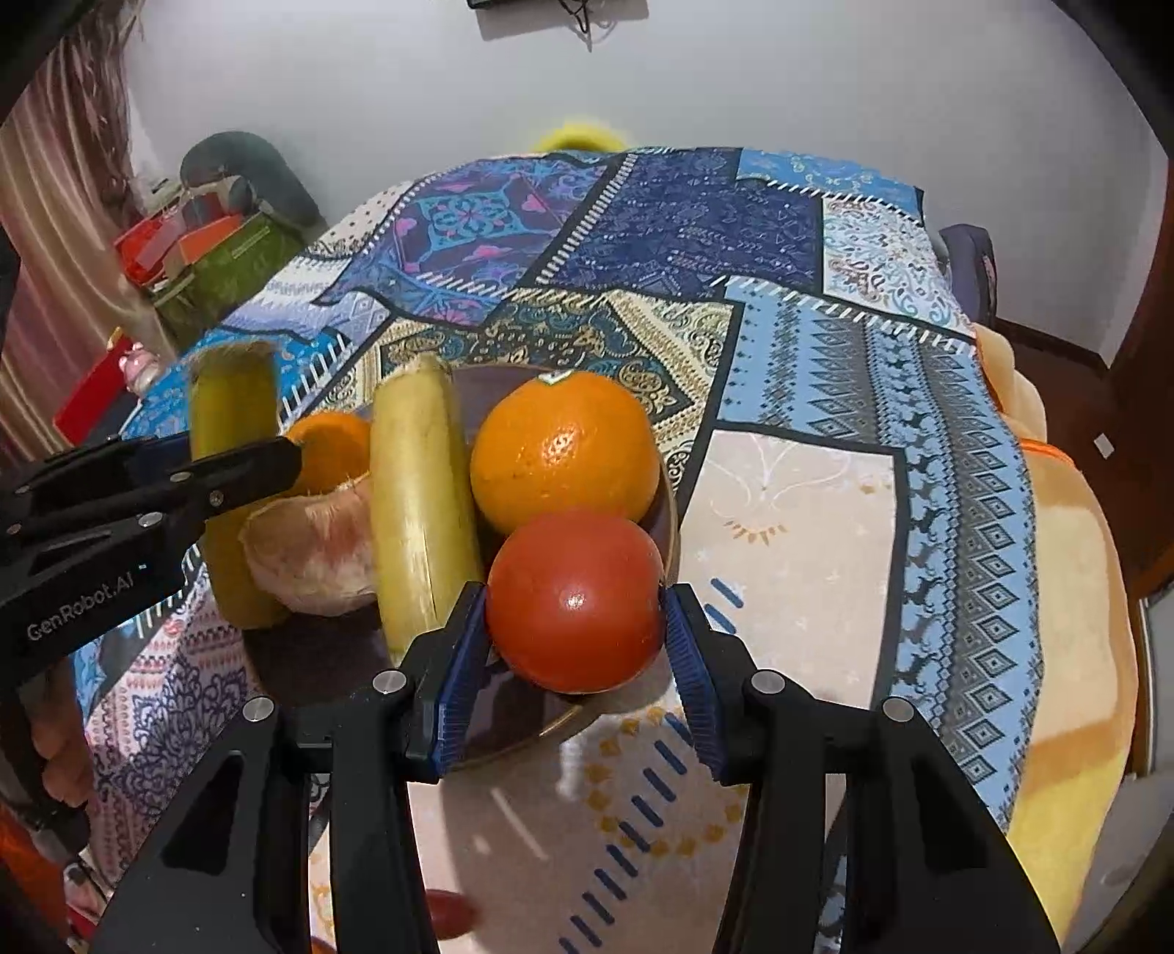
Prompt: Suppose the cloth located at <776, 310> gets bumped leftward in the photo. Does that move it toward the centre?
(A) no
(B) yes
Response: (B)

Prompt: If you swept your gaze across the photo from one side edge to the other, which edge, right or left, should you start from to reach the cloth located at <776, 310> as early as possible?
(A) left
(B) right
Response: (B)

